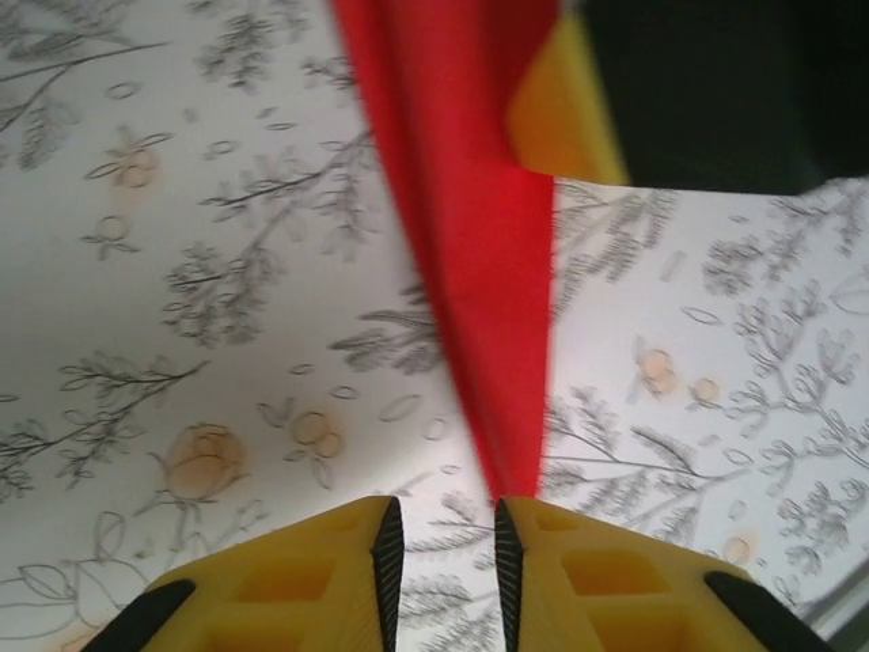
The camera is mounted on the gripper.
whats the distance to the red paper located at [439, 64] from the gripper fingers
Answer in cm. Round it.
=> 11
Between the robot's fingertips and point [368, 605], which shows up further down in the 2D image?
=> point [368, 605]
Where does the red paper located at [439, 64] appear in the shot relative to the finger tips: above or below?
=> above
